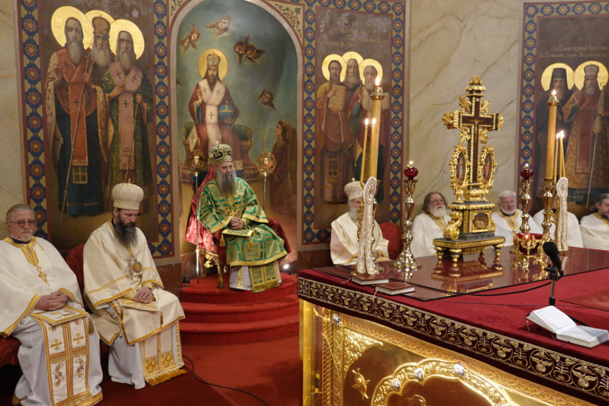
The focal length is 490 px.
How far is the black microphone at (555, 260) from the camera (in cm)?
212.3
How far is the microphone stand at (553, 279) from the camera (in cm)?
215.4
